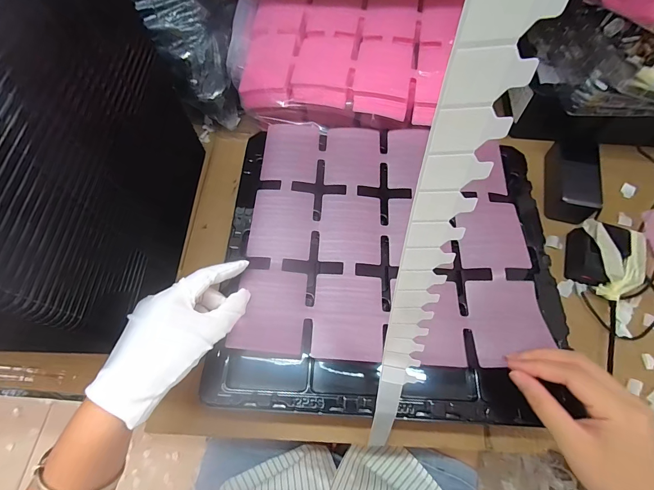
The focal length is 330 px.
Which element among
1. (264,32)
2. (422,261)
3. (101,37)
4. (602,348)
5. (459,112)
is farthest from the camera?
(264,32)

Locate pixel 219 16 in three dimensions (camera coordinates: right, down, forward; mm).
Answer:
(-154, -329, 473)

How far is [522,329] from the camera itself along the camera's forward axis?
1.089 feet

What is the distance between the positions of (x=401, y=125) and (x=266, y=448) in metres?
0.499

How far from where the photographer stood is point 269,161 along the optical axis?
1.393 ft

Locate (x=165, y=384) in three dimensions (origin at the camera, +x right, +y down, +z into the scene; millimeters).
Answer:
(-130, 112, 263)

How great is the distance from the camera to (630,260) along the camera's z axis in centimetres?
41.6

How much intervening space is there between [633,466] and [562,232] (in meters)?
0.334

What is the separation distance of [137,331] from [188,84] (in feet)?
1.240

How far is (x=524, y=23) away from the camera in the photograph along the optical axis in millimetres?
96

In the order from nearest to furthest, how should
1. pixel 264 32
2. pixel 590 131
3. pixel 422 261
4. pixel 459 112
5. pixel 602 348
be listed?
pixel 459 112 < pixel 422 261 < pixel 602 348 < pixel 264 32 < pixel 590 131

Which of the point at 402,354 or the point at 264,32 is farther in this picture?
the point at 264,32

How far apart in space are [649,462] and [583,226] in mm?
301

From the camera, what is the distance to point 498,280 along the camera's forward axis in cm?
35.7

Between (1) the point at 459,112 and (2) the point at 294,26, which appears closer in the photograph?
(1) the point at 459,112

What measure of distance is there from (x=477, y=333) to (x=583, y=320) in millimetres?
197

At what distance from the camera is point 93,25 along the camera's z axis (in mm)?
286

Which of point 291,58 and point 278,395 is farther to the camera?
point 291,58

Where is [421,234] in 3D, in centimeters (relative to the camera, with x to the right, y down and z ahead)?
(4.9, -0.5, 17.2)

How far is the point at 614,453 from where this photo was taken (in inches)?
9.34

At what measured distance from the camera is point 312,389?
12.56 inches

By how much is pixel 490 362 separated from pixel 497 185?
0.720 ft

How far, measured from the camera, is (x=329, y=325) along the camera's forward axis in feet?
1.132
